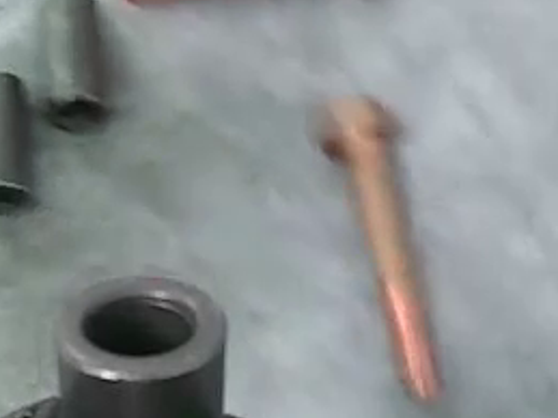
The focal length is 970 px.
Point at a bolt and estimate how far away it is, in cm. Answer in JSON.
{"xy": [358, 130], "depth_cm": 24.0}
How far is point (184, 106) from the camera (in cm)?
26.3
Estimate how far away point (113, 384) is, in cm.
10.6
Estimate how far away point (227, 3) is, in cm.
27.3
